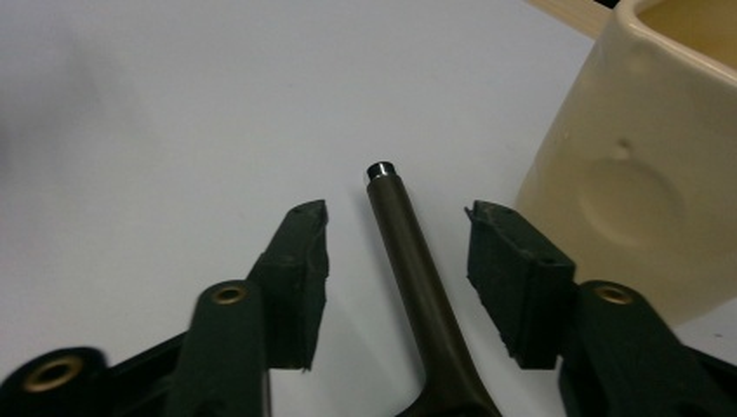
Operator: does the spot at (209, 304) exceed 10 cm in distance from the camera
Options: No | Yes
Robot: No
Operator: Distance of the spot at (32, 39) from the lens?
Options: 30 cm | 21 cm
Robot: 30 cm
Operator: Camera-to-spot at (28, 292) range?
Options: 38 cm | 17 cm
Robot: 17 cm
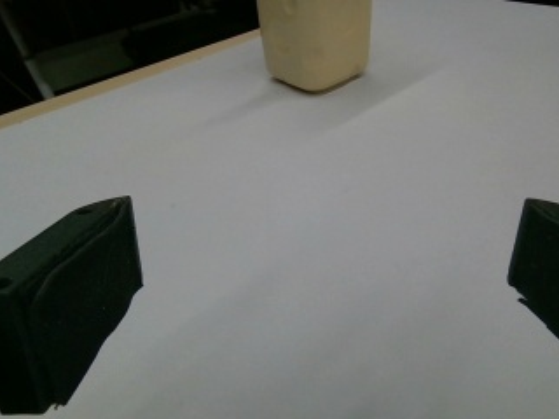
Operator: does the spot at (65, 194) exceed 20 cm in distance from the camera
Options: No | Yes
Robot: Yes
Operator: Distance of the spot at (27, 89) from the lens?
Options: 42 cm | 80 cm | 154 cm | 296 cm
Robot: 154 cm
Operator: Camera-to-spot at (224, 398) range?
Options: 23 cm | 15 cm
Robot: 15 cm
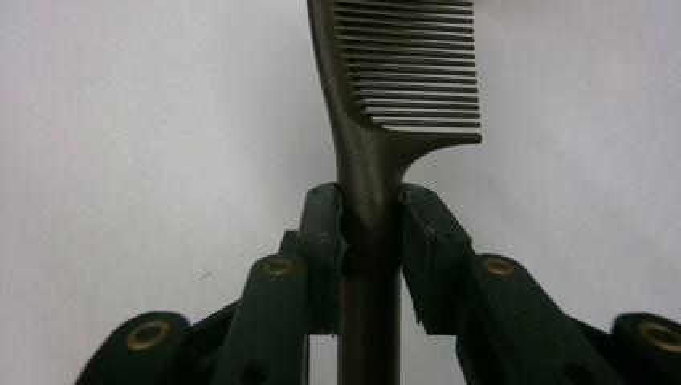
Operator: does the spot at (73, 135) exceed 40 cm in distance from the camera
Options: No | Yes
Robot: No
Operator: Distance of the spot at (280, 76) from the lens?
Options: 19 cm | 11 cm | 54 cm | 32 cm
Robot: 19 cm
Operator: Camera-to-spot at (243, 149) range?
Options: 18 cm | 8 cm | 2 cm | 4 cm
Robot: 18 cm
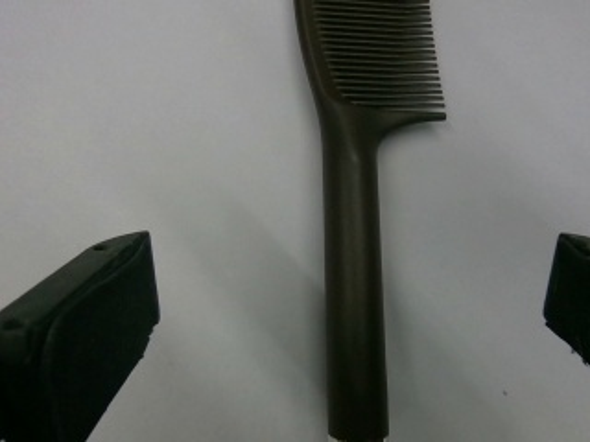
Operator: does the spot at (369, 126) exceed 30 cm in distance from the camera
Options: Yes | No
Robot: No
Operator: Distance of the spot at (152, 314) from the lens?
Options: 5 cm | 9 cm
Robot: 9 cm
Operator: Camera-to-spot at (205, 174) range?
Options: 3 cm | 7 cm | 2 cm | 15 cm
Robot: 15 cm
